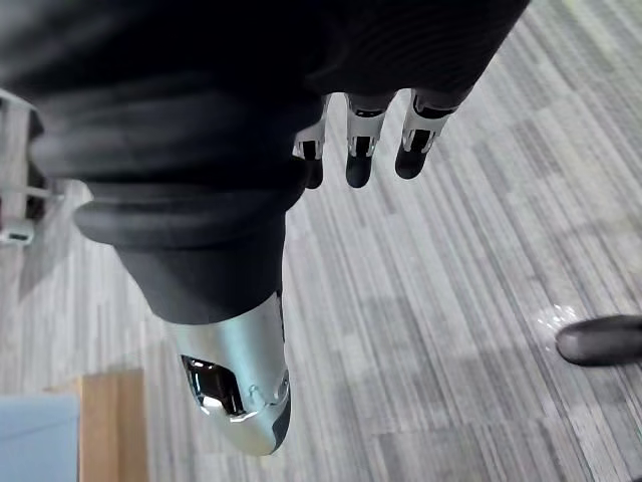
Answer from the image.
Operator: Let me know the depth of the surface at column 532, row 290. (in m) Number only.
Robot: 0.544
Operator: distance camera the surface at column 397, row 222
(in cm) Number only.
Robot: 69.3
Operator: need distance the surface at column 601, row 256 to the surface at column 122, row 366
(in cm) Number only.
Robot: 156.8
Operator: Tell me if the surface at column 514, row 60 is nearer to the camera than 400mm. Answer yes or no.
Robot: No.
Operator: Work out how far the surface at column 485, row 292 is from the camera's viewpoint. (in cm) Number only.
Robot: 57.0
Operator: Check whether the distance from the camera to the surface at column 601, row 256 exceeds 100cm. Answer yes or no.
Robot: No.
